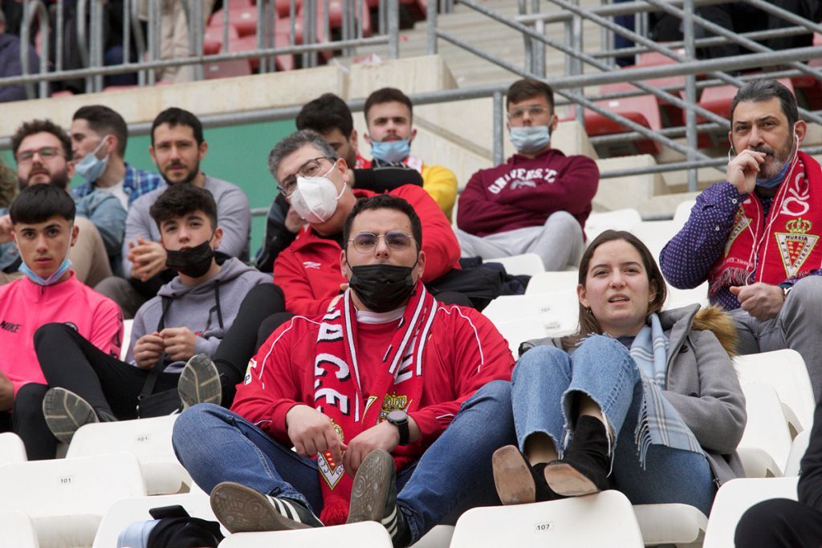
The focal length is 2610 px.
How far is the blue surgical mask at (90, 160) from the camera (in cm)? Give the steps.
Edges: (74, 169), (107, 138)
True size ≈ 19.6 cm
Size in pixels = sqrt((107 - 74)^2 + (169 - 138)^2) = 45 px
Depth = focal length * true size / size in pixels = 2610 * 19.6 / 45 = 1136.8 cm
